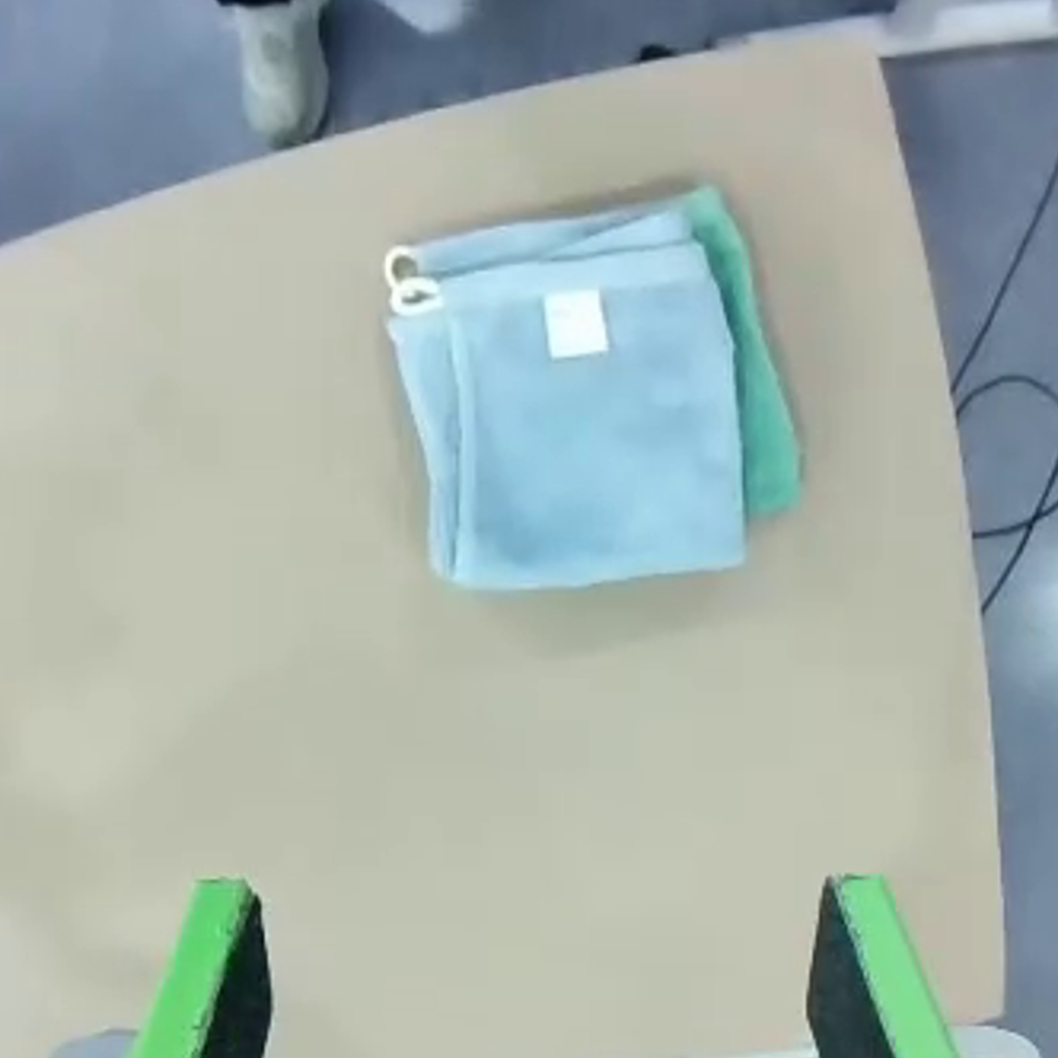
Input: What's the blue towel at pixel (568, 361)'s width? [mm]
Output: 175
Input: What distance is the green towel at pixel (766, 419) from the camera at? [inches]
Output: 23.5
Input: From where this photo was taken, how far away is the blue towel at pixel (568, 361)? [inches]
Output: 24.2
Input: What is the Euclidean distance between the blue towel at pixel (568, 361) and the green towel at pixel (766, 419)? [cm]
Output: 11.1
